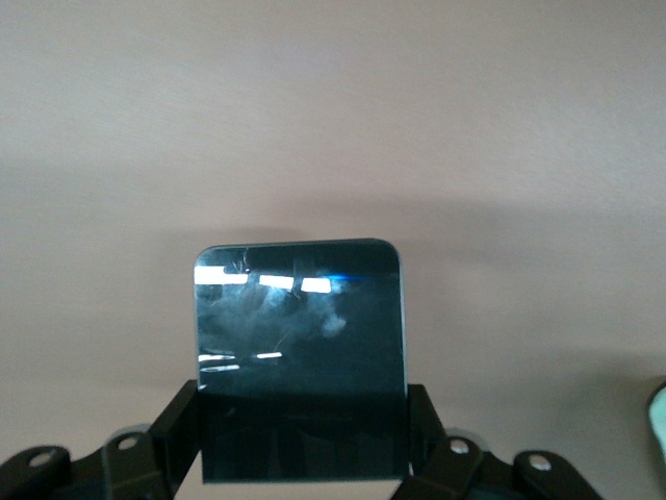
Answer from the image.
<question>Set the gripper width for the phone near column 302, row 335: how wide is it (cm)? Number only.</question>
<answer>8</answer>
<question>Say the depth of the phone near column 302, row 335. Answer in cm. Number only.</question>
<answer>15</answer>
